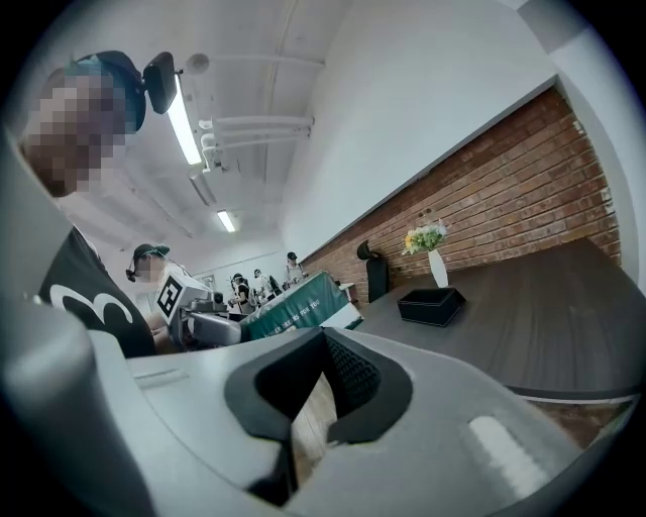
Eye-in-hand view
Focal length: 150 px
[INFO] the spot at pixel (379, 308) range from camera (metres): 0.87
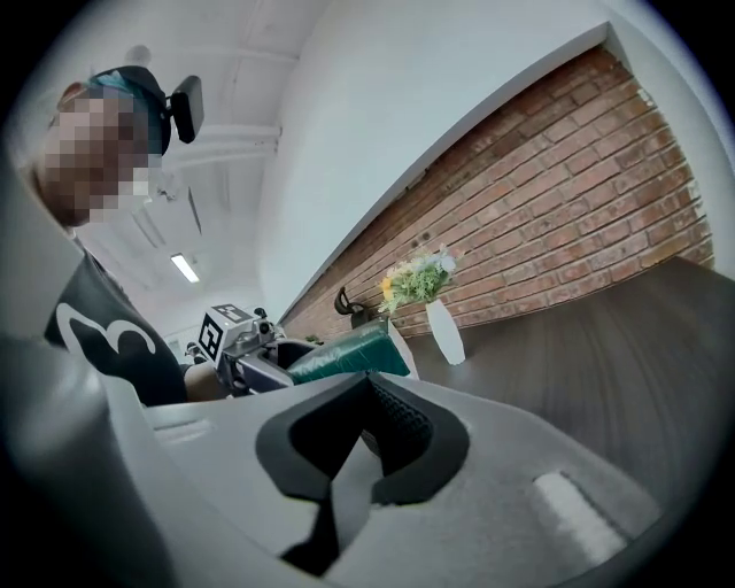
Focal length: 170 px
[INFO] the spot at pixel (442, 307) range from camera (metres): 0.50
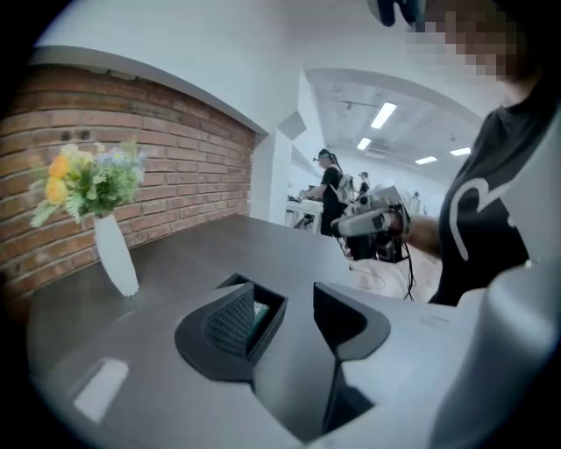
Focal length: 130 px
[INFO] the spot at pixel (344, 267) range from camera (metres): 0.51
